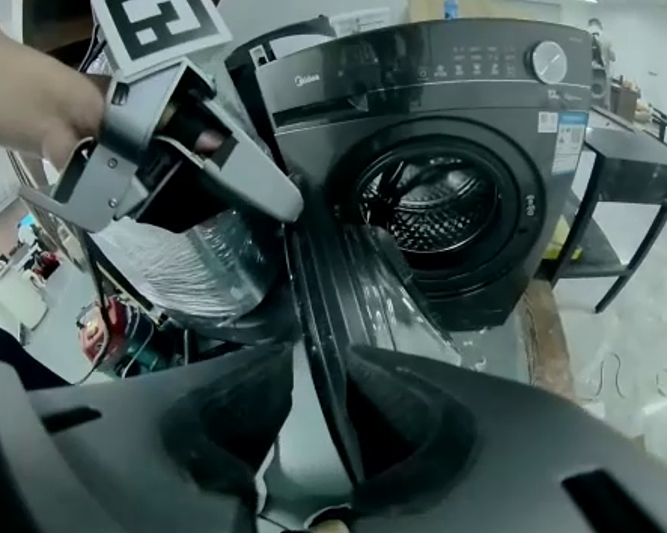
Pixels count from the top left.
What's the camera's distance to the spot at pixel (255, 261)?
~702 millimetres.
Locate a dark grey front-loading washing machine and estimate the distance from the camera (mm). Answer "skip" if you can't see it.
(470, 56), 214 millimetres
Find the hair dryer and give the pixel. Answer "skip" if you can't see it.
skip
Compute the depth of the spot at pixel (322, 101) in camera coordinates.
~325 millimetres.
